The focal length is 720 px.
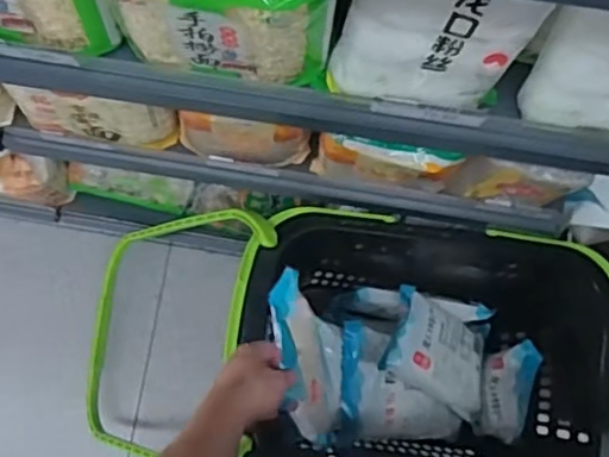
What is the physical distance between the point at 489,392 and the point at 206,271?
579mm

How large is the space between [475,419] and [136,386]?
2.060 feet

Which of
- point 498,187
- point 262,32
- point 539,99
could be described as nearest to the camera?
point 262,32

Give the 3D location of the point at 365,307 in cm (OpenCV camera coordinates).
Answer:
(10.4, 13.4, 122.5)

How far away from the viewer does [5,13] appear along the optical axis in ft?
2.116

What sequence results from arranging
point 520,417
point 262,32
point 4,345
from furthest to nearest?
point 4,345
point 520,417
point 262,32

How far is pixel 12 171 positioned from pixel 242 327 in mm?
478

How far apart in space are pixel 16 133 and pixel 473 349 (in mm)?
801

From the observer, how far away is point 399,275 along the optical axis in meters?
1.233

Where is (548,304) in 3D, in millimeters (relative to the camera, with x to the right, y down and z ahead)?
(392, 121, 1174)

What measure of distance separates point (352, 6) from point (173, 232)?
0.861m

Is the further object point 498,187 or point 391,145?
point 498,187

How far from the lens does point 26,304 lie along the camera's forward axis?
1579 millimetres

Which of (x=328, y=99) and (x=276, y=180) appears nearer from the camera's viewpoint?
(x=328, y=99)

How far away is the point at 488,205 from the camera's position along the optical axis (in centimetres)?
98.6

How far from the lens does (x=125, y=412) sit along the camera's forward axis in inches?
53.28

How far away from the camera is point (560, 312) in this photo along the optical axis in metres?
1.146

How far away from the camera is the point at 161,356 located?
4.558 feet

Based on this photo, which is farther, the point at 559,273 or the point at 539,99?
the point at 559,273

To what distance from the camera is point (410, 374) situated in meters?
1.118

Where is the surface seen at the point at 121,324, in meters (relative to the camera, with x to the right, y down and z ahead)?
(-0.352, 0.185, 1.367)

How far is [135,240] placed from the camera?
4.471 feet

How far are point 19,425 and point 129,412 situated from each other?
1.295 ft
